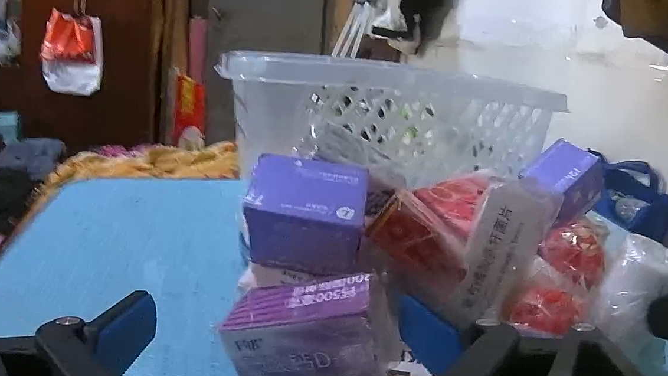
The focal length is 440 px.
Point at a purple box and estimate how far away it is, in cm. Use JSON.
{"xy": [306, 215], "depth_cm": 18.6}
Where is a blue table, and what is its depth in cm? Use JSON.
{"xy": [135, 227], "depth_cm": 32.9}
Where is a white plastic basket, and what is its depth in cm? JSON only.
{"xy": [395, 121], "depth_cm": 28.4}
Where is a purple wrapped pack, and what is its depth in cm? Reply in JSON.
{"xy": [306, 345], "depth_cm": 14.9}
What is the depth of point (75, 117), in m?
2.30
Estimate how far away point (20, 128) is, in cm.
222.0
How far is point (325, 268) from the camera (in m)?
0.20
